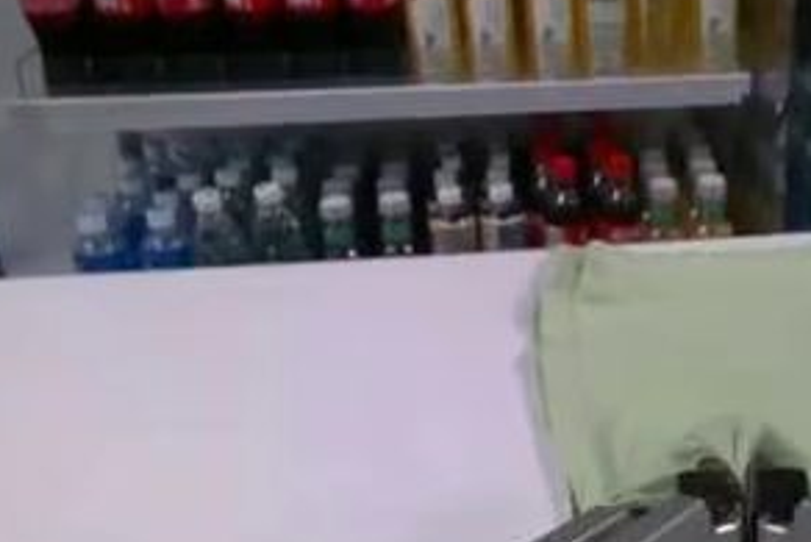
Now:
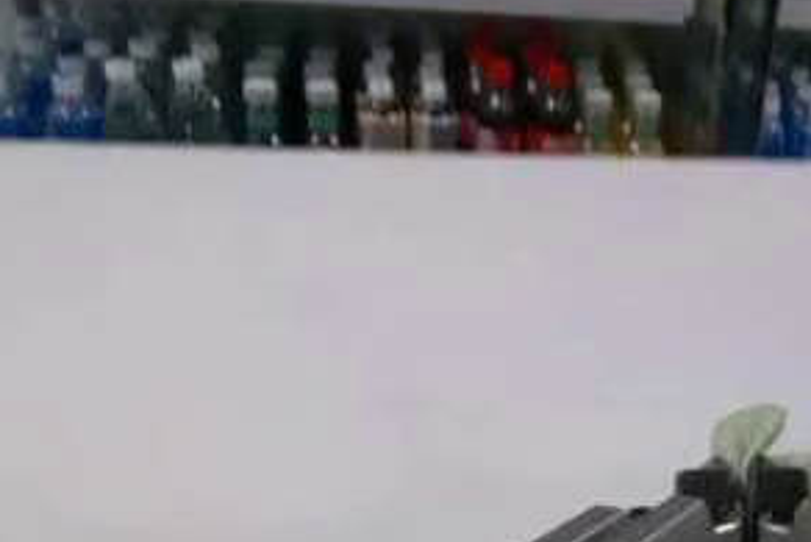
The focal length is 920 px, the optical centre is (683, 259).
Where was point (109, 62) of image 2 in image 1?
[197, 193]
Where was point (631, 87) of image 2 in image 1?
[695, 171]
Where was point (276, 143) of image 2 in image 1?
[352, 255]
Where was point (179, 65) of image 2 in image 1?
[260, 190]
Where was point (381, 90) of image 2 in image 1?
[450, 196]
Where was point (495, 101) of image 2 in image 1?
[561, 197]
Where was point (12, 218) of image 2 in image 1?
[54, 353]
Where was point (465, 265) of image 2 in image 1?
[491, 369]
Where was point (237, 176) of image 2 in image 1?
[272, 295]
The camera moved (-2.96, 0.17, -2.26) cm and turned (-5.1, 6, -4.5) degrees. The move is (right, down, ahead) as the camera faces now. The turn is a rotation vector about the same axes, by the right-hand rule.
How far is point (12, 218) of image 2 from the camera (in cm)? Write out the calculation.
In image 1: (54, 353)
Lens distortion: too large to triangulate
Estimated depth ≈ 40.0 cm
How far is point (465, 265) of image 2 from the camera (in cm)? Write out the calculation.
In image 1: (491, 369)
Lens distortion: small
With the camera's turn undone = (491, 369) rotated by (5.1, -6, 4.5) degrees = (384, 269)
Parallax in x = 384 - 465 = -81 px
Pixels from centre = 384 - 683 = -299 px
Depth = (focal length · move right - pixels from centre · move ahead) / parallax = (920 · (-2.96) - (-299) · (-2.26)) / (-81) = (-2723.2 - 675.74) / (-81) = -3398.94 / (-81) = 42.0 cm
